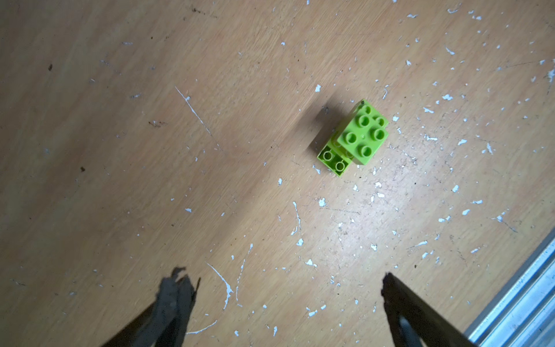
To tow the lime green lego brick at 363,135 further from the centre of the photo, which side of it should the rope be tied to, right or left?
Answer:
right
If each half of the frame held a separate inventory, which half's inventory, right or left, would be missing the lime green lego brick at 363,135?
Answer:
left
